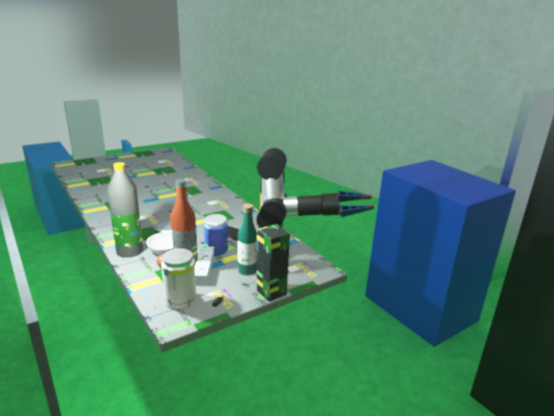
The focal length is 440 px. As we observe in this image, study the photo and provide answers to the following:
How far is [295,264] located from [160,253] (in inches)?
17.63

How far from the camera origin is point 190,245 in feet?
4.537

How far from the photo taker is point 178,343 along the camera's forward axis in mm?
1156

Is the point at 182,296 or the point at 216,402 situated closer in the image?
the point at 182,296

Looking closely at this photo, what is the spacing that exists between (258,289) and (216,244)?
252 millimetres

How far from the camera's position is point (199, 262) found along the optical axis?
1406 mm

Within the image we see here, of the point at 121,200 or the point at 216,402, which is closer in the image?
the point at 121,200

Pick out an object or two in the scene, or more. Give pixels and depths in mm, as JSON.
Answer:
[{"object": "bottle", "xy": [125, 213], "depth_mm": 1430}, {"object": "jar", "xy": [216, 233], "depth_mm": 1481}, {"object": "box", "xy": [272, 261], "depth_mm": 1242}]

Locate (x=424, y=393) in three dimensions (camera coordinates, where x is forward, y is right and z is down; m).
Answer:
(2.180, 0.739, 0.934)

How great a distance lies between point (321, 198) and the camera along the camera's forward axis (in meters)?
1.383

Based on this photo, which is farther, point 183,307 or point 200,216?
point 200,216

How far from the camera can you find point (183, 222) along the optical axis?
1342 millimetres

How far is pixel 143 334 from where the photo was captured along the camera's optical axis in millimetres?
2539

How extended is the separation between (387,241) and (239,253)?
1.464 meters

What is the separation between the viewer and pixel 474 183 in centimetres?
240.6

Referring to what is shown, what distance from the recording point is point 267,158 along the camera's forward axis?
1.353 m

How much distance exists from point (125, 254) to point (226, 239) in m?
0.333

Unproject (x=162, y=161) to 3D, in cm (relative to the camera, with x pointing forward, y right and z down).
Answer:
(238.2, -60.6, -24.5)
